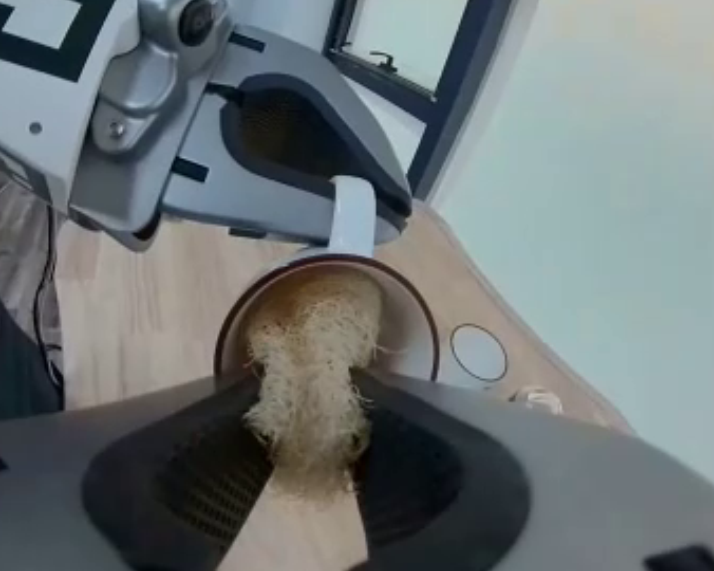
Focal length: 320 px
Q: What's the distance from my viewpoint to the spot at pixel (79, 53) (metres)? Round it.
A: Maybe 0.05 m.
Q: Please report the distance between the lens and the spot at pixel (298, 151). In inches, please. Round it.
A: 6 in, roughly.
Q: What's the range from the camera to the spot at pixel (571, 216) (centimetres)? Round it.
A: That's 78 cm.
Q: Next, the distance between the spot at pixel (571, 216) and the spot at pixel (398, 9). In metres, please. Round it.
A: Around 1.05 m, point to point.
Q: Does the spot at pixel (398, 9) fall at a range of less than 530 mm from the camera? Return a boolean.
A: false
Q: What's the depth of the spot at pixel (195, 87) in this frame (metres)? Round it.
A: I'd say 0.09 m.
